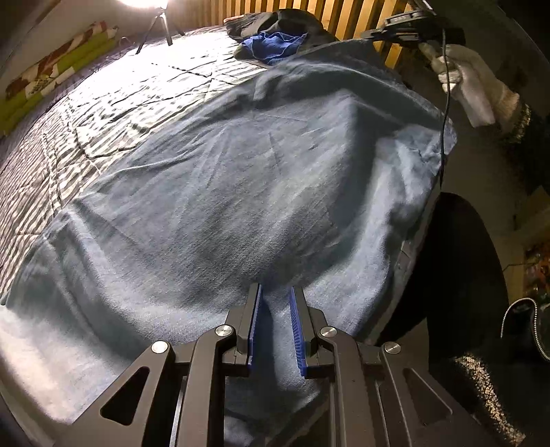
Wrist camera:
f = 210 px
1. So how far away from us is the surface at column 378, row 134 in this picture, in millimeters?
about 188 millimeters
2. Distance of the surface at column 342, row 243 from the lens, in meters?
about 0.132 meters
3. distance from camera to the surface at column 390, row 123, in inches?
about 7.9 inches
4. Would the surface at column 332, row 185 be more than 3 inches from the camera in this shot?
yep
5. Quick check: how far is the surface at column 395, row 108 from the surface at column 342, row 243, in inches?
about 8.6 inches
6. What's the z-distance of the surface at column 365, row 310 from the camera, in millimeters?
about 106 millimeters
